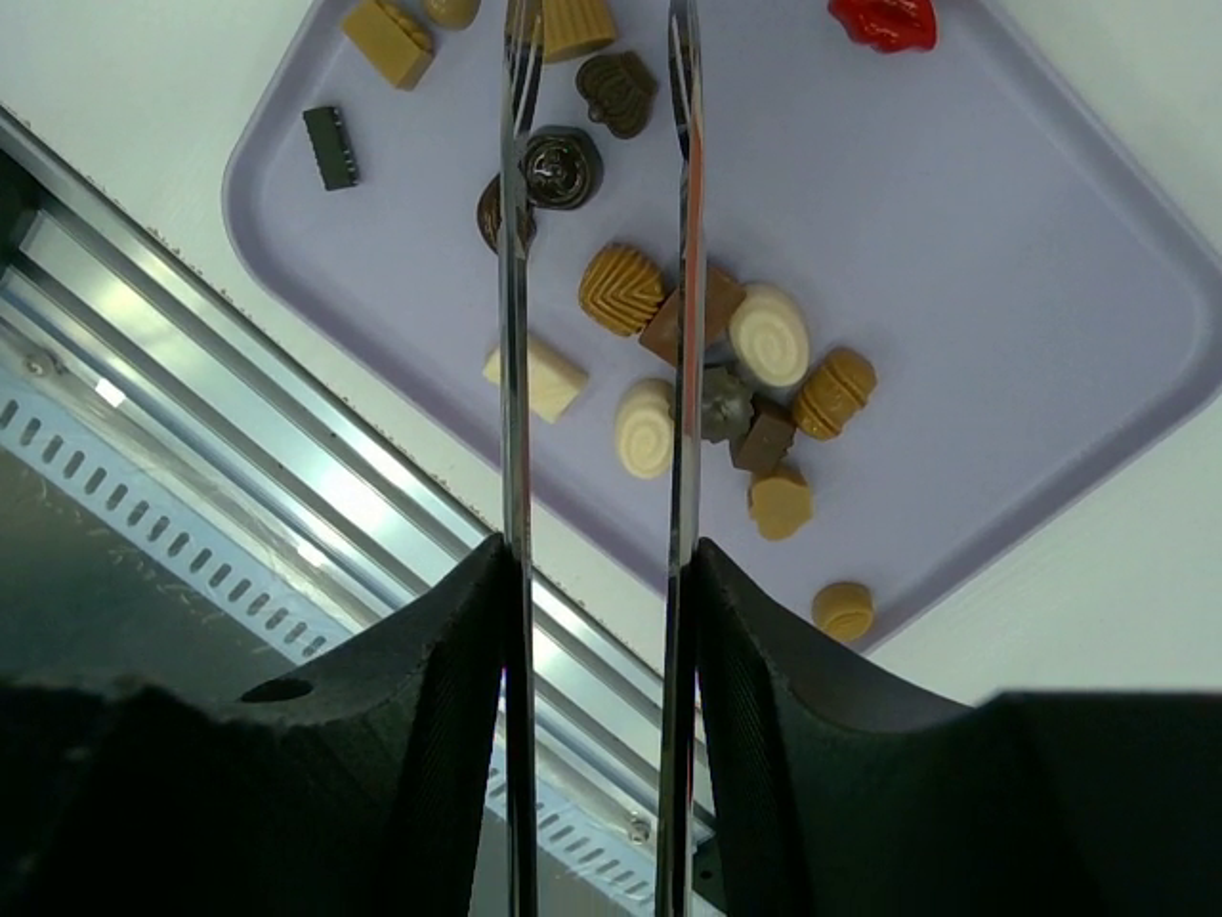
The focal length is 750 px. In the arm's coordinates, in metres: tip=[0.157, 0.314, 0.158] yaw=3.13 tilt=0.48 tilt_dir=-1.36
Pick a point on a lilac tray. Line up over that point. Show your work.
Lilac tray: at (961, 230)
Spot straight below the gripper: (650, 356)
Gap right in the image: about 0.102 m
Gap up in the image: about 0.048 m
Image right, in the arm's axes = (cos(yaw), sin(yaw)) = (cos(3.13), sin(3.13)) = (-1.000, 0.012)
Image up, in the arm's axes = (-sin(yaw), cos(yaw)) = (-0.012, -1.000)
Move = gap right * image right + gap up * image up = 0.102 * (-1.000, 0.012) + 0.048 * (-0.012, -1.000) = (-0.103, -0.047) m
New position = tip + move = (0.157, 0.314) + (-0.103, -0.047) = (0.054, 0.267) m
Length of the move = sqrt((-0.103)^2 + (-0.047)^2) = 0.113 m
Lined up before the move (within 0.02 m)? 0.113 >= 0.02, so no
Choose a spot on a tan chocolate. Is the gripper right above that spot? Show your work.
Tan chocolate: at (837, 390)
Spot straight below the gripper: (650, 356)
Gap right in the image: about 0.066 m
Gap up in the image: about -0.005 m
Image right, in the arm's axes = (cos(yaw), sin(yaw)) = (cos(3.13), sin(3.13)) = (-1.000, 0.012)
Image up, in the arm's axes = (-sin(yaw), cos(yaw)) = (-0.012, -1.000)
Move = gap right * image right + gap up * image up = 0.066 * (-1.000, 0.012) + (-0.005) * (-0.012, -1.000) = (-0.066, 0.006) m
New position = tip + move = (0.157, 0.314) + (-0.066, 0.006) = (0.091, 0.320) m
Length of the move = sqrt((-0.066)^2 + 0.006^2) = 0.066 m
Lined up (within 0.02 m)? 0.066 >= 0.02, so no
